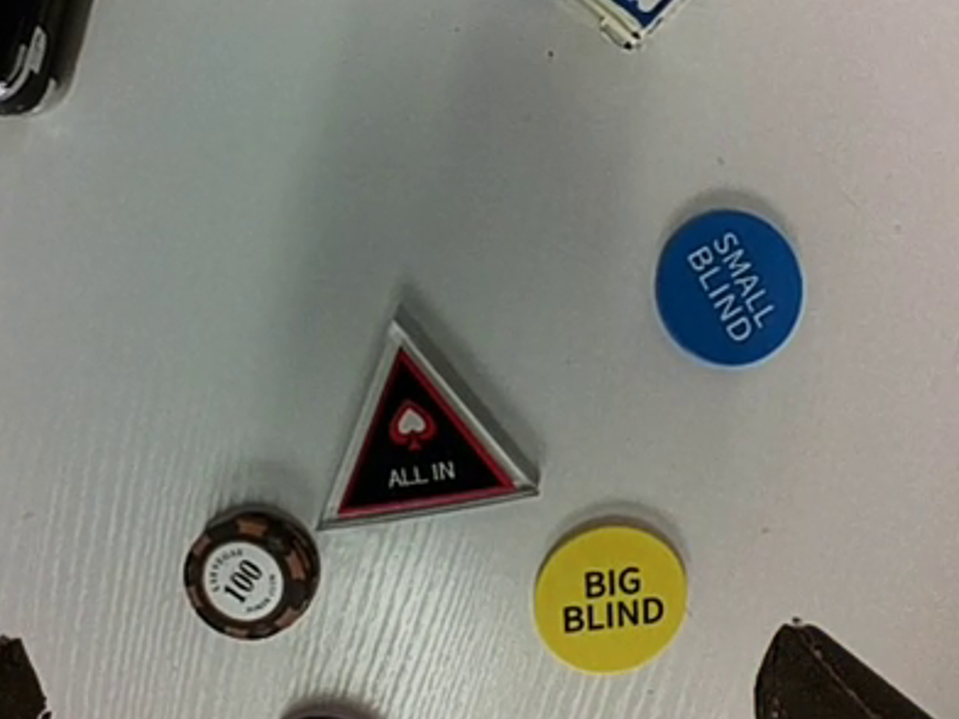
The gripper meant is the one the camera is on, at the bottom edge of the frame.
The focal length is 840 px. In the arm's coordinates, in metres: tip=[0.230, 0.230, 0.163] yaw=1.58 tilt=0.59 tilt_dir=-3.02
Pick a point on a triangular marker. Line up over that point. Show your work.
Triangular marker: at (426, 453)
Where the gripper would land: (438, 505)
Offset right in the image ≈ -0.004 m
Offset up in the image ≈ 0.016 m
Image right, in the arm's axes = (cos(yaw), sin(yaw)) = (cos(1.58), sin(1.58)) = (-0.009, 1.000)
Image up, in the arm's axes = (-sin(yaw), cos(yaw)) = (-1.000, -0.009)
Move = offset right × image right + offset up × image up = -0.004 × (-0.009, 1.000) + 0.016 × (-1.000, -0.009) = (-0.016, -0.004) m
New position = tip + move = (0.230, 0.230) + (-0.016, -0.004) = (0.214, 0.226) m
Length of the move = √((-0.016)² + (-0.004)²) = 0.016 m
Lined up already (within 0.02 m)? 0.016 < 0.02, so yes
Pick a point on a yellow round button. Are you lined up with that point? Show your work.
Yellow round button: at (610, 585)
Where the gripper would land: (438, 505)
Offset right in the image ≈ 0.054 m
Offset up in the image ≈ -0.028 m
Image right, in the arm's axes = (cos(yaw), sin(yaw)) = (cos(1.58), sin(1.58)) = (-0.009, 1.000)
Image up, in the arm's axes = (-sin(yaw), cos(yaw)) = (-1.000, -0.009)
Move = offset right × image right + offset up × image up = 0.054 × (-0.009, 1.000) + (-0.028) × (-1.000, -0.009) = (0.028, 0.054) m
New position = tip + move = (0.230, 0.230) + (0.028, 0.054) = (0.258, 0.284) m
Length of the move = √(0.028² + 0.054²) = 0.061 m
Lined up (within 0.02 m)? 0.061 ≥ 0.02, so no
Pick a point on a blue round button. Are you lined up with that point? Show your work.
Blue round button: at (730, 282)
Where the gripper would land: (438, 505)
Offset right in the image ≈ 0.096 m
Offset up in the image ≈ 0.067 m
Image right, in the arm's axes = (cos(yaw), sin(yaw)) = (cos(1.58), sin(1.58)) = (-0.009, 1.000)
Image up, in the arm's axes = (-sin(yaw), cos(yaw)) = (-1.000, -0.009)
Move = offset right × image right + offset up × image up = 0.096 × (-0.009, 1.000) + 0.067 × (-1.000, -0.009) = (-0.068, 0.095) m
New position = tip + move = (0.230, 0.230) + (-0.068, 0.095) = (0.162, 0.325) m
Length of the move = √((-0.068)² + 0.095²) = 0.117 m
Lined up (within 0.02 m)? 0.117 ≥ 0.02, so no
